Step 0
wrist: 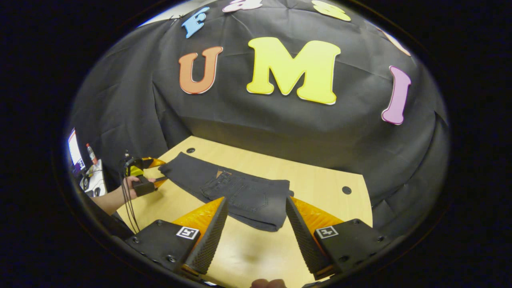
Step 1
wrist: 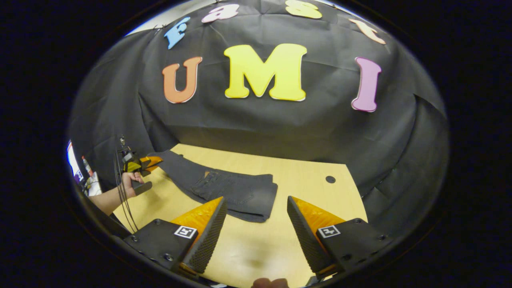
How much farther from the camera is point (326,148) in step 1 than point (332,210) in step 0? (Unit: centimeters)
21.4 cm.
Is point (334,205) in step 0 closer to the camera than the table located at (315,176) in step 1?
Yes.
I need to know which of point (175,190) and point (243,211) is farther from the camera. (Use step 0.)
Point (175,190).
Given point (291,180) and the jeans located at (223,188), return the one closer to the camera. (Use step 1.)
The jeans located at (223,188).
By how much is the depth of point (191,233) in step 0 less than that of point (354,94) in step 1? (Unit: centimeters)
32.8 cm.
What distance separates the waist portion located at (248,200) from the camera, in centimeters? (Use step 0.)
41.2 cm.
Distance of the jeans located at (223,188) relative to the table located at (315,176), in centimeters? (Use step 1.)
43.8 cm.
